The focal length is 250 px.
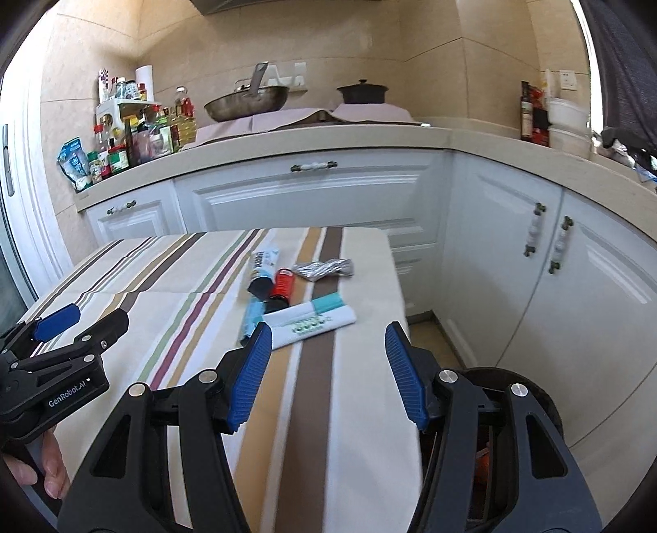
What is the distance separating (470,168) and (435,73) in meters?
0.512

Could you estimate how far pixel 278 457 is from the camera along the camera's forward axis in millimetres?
130

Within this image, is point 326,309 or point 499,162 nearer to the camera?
point 326,309

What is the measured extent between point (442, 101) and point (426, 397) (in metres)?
1.029

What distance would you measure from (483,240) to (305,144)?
0.523m

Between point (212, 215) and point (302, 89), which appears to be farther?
point (302, 89)

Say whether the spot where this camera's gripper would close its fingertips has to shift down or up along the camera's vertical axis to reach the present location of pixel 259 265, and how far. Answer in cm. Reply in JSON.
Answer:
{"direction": "up", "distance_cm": 3.6}

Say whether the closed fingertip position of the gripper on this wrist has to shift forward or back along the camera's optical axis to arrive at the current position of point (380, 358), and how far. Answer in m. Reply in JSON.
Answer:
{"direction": "forward", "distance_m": 0.072}

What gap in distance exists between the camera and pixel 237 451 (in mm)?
132

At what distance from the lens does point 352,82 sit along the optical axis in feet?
3.098

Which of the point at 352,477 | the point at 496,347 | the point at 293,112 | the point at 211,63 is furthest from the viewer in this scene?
the point at 211,63

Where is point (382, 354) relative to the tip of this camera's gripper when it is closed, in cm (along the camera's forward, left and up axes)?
(7.6, -4.5, -4.0)

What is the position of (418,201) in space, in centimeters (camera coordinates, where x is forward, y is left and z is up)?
(70.8, -26.5, 19.1)

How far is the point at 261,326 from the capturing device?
0.374 feet

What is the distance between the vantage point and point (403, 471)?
0.116 meters

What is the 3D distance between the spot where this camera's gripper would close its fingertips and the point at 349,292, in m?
0.158

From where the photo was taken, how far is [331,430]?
0.148 metres

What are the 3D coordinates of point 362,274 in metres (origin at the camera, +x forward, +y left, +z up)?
(0.314, -0.041, -0.011)

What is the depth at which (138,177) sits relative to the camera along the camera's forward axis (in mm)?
524

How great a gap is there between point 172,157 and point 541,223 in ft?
2.841

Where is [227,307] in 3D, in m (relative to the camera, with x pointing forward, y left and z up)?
(0.272, 0.117, -0.048)

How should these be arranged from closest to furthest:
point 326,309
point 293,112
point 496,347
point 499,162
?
point 326,309, point 499,162, point 496,347, point 293,112

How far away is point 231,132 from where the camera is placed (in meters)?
0.643

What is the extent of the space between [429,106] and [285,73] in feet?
2.030

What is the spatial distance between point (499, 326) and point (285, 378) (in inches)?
23.79

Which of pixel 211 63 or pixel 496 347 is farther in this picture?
pixel 211 63

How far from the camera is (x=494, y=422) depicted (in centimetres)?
6.0
